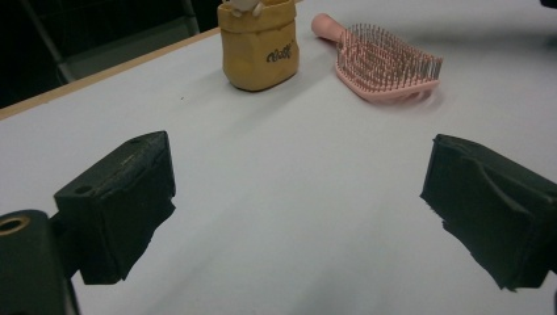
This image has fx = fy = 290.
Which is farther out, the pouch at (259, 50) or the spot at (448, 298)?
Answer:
the pouch at (259, 50)
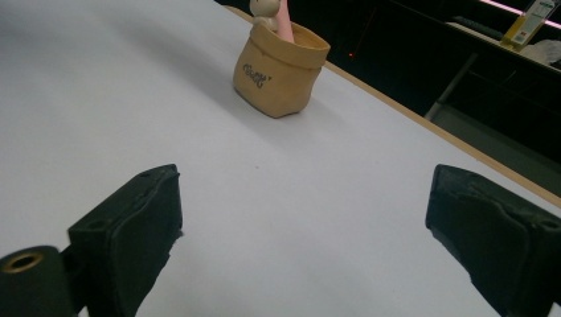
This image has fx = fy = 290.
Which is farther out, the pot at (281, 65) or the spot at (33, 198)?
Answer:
the pot at (281, 65)
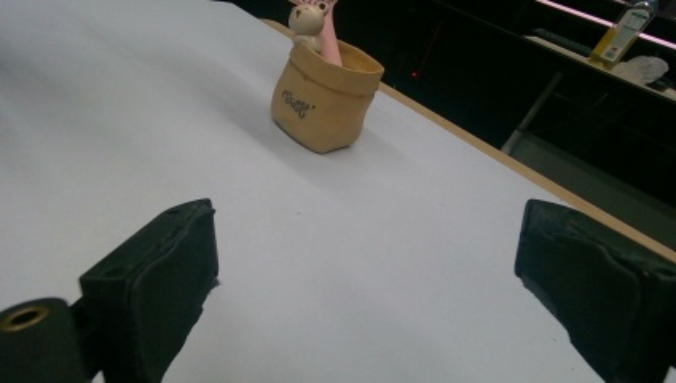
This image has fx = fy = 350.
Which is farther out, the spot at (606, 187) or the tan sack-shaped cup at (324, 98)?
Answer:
the spot at (606, 187)
